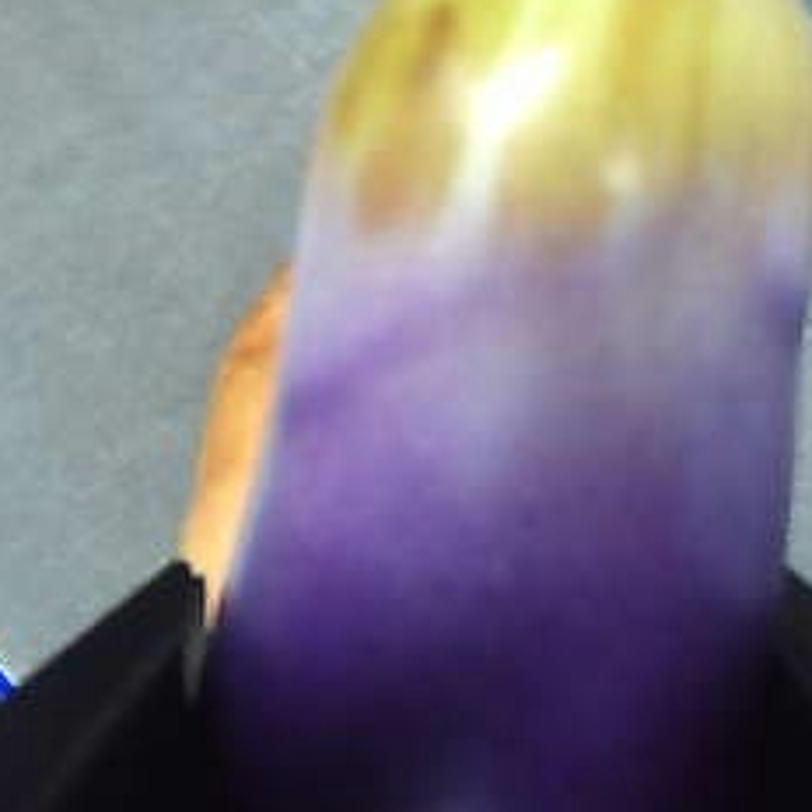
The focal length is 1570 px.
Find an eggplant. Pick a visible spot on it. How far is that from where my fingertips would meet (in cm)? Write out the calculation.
Where the fingertips would meet: at (470, 608), depth ≈ 12.3 cm
Eggplant: at (488, 663), depth ≈ 9.1 cm
Forward = object depth - fingertip depth = 9.1 - 12.3 = -3.2 cm
Right of the fingertips ≈ 0.1 cm
Down from the fingertips ≈ -0.5 cm
Distance = √(forward² + right² + down²) = √((-3.2)² + 0.1² + (-0.5)²) = 3.2 cm
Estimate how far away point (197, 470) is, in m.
0.358
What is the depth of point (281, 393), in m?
0.104
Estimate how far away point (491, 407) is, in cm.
9.2
